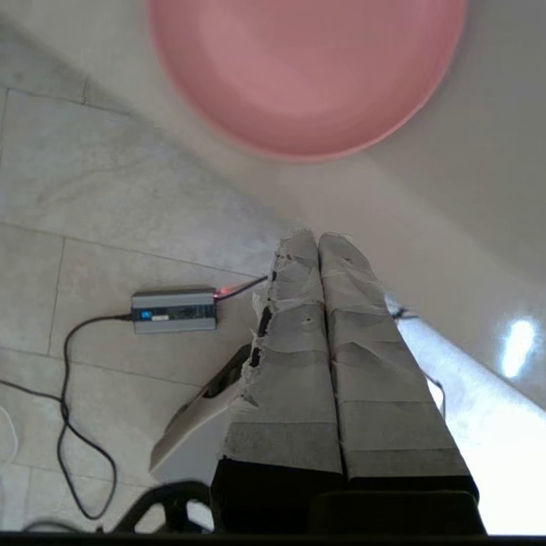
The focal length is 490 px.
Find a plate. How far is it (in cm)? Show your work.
Position in the image: (306, 71)
Endpoints: (170, 80), (441, 80)
Span in the image = 441 − 170 = 271 px
Real span ≈ 17.2 cm
Depth = focal length × real span / span in the image = 490 × 17.2 / 271 = 31.1 cm
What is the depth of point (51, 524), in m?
1.399
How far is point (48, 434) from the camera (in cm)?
135.5
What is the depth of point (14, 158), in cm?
120.7
